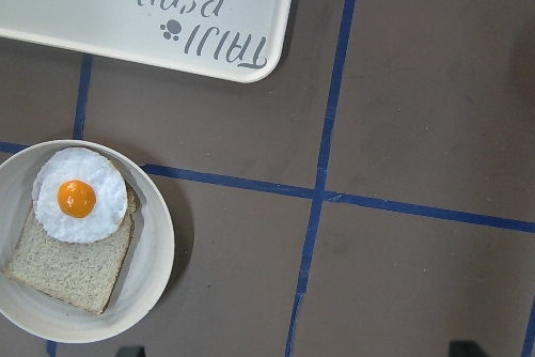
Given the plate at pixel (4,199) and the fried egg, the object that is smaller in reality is the fried egg.
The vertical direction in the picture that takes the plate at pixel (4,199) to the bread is down.
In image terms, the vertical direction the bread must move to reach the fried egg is up.
